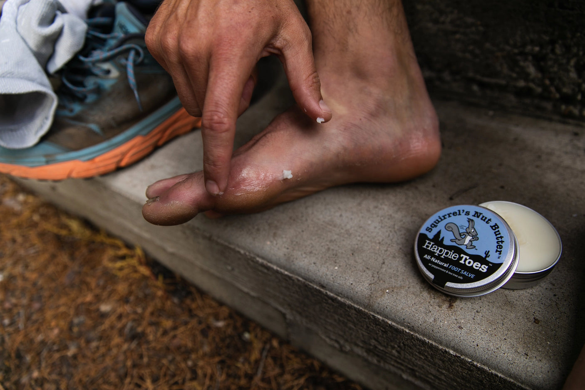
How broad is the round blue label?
Maybe 6.5 cm.
